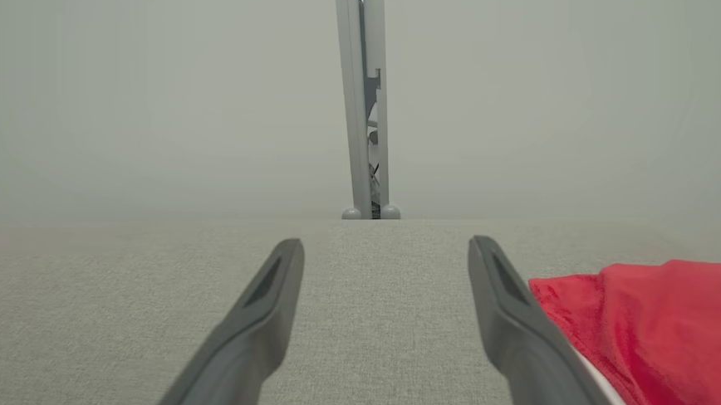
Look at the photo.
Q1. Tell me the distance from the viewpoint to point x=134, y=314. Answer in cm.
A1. Approx. 34.8 cm

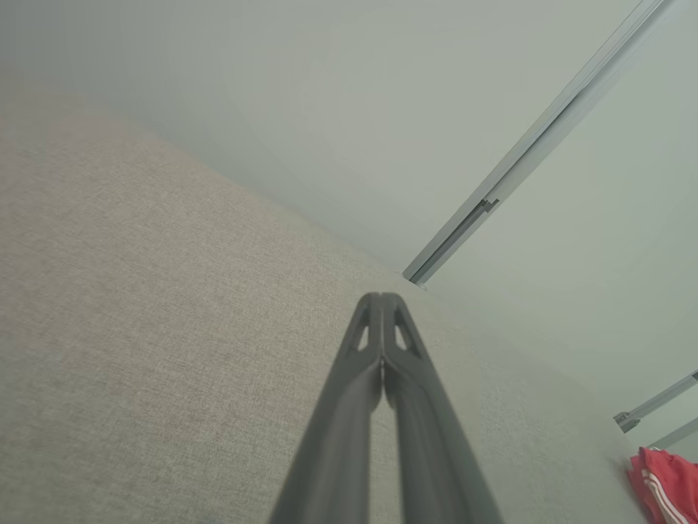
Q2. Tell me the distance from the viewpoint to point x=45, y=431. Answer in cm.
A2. Approx. 15.9 cm

